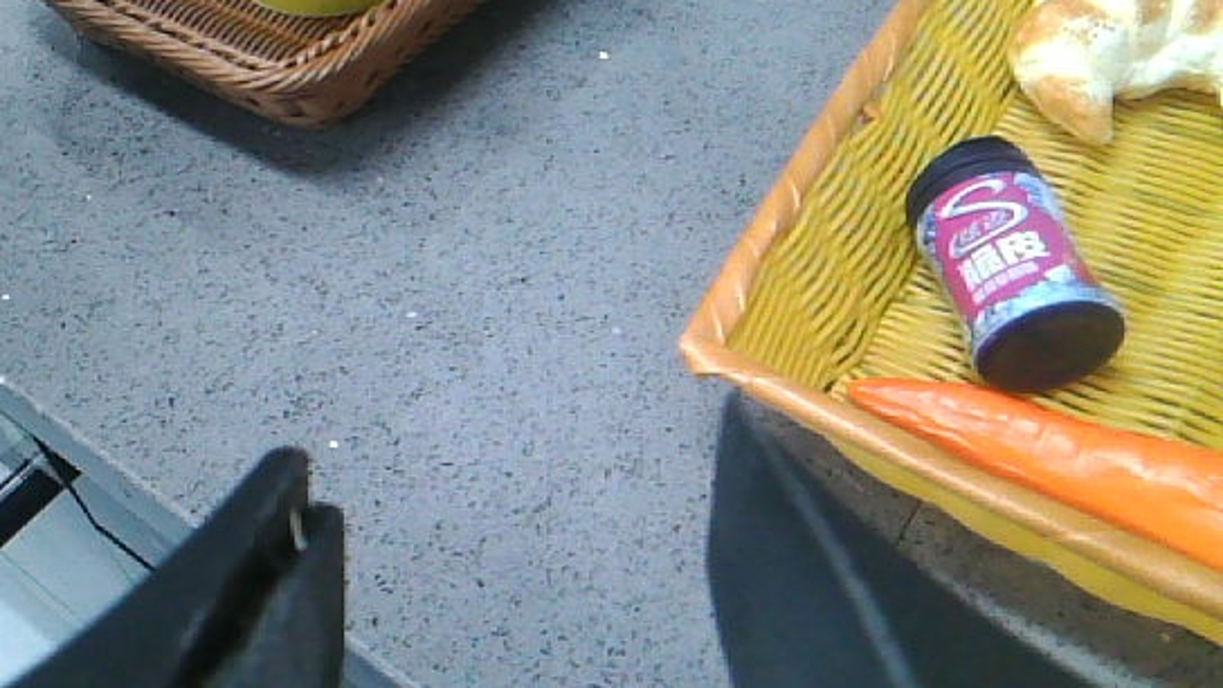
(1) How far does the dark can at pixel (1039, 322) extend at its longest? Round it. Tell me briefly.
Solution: Maybe 9 cm.
